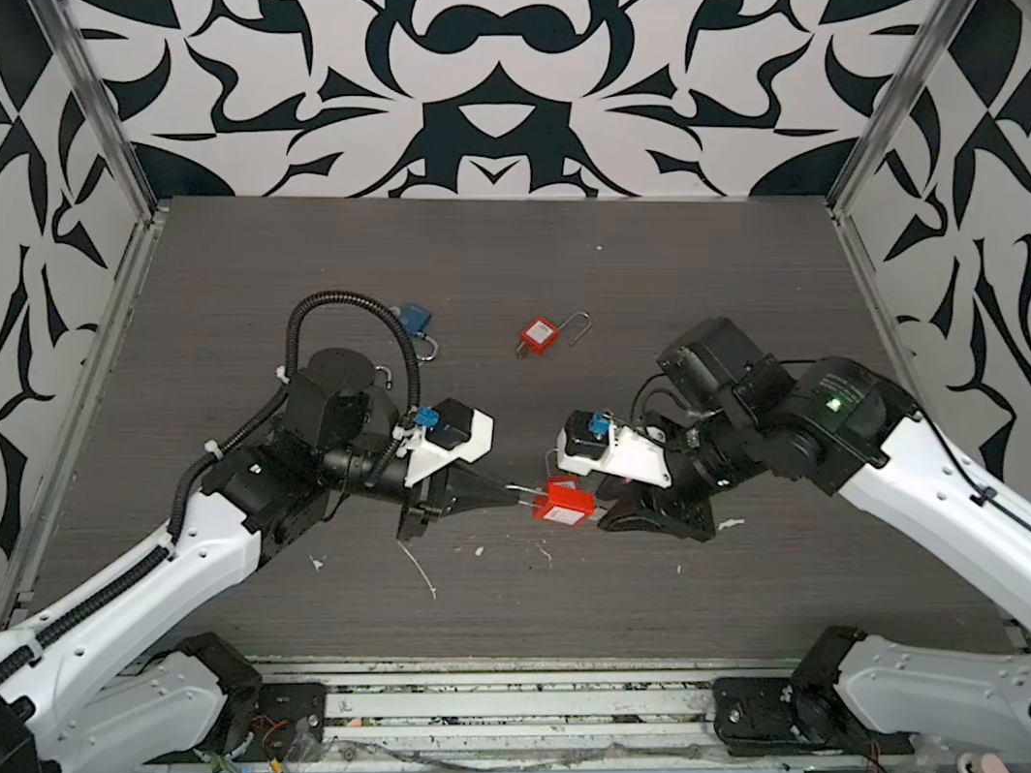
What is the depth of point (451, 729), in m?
0.759
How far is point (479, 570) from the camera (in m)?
0.865
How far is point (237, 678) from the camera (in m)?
0.683
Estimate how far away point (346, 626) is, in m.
0.821
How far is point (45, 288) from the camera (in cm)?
101.0
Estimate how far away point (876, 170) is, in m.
1.205
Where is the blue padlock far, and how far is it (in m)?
(413, 319), 1.078 m
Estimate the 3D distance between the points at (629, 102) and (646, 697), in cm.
80.5
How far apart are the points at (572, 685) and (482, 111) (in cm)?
79.8
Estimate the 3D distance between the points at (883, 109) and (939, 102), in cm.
8.4
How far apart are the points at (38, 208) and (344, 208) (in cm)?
46.3
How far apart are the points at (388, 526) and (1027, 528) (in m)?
0.457
